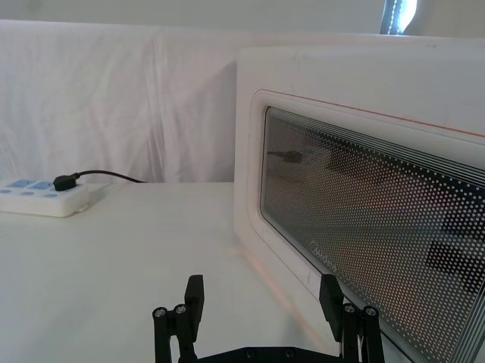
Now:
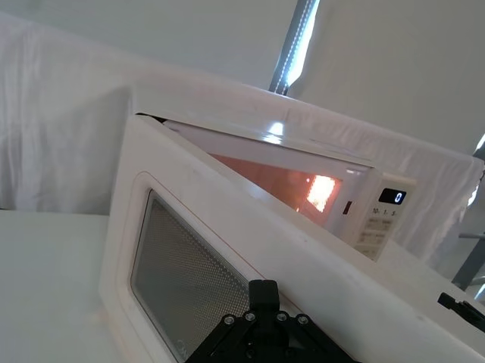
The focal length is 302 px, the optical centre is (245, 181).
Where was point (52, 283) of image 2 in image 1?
[197, 226]
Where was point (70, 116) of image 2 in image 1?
[194, 97]
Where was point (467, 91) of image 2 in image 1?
out of view
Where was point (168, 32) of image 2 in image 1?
[266, 11]
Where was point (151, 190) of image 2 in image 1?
[267, 108]
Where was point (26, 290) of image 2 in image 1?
[178, 230]
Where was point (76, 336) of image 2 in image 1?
[220, 261]
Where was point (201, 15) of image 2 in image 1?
out of view
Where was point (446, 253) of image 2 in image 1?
out of view
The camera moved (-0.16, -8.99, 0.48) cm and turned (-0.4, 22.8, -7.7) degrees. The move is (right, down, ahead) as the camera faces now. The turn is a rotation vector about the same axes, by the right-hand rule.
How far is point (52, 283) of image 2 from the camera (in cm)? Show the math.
Match in image 1: (197, 226)
Lens distortion: small
Without the rotation = (197, 226) rotated by (0.4, -22.8, 7.7) degrees = (51, 214)
Disparity in y = 214 - 283 = -69 px
Pixels from centre = 214 - 181 = 33 px
Depth = (focal length * move down - pixels from centre * move ahead) / disparity = (302 * (-8.99) - 33 * 0.48) / (-69) = (-2714.98 - 15.84) / (-69) = -2730.82 / (-69) = 39.6 cm
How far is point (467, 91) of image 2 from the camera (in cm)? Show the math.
Match in image 1: out of view, so can't triangulate
Depth ~ 118.4 cm
